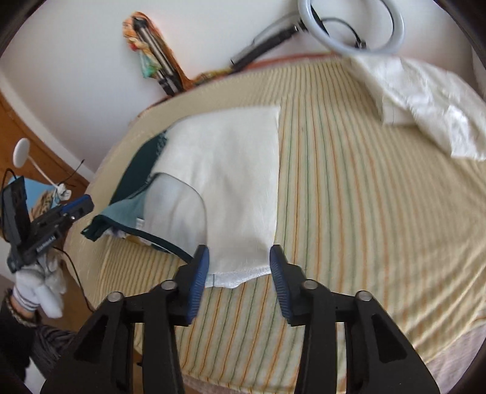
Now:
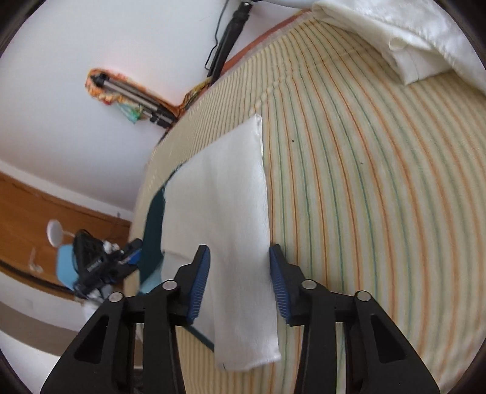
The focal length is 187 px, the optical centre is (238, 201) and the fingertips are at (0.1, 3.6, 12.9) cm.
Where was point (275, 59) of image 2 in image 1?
[299, 78]
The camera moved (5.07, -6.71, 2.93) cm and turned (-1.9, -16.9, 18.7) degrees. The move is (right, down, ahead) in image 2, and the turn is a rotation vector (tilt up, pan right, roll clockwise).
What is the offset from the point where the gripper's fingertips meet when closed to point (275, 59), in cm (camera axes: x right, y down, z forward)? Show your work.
Match in image 1: (299, 78)
Lens distortion: too large to triangulate
Depth ~ 19.5 cm
Right of the camera ~ 5.0 cm
Down from the camera ~ -19.3 cm
Offset = (right, down, depth) - fingertips = (5.0, -19.3, 19.5) - (0.1, 3.6, 12.9) = (4.9, -22.9, 6.6) cm
Between the fingers? no
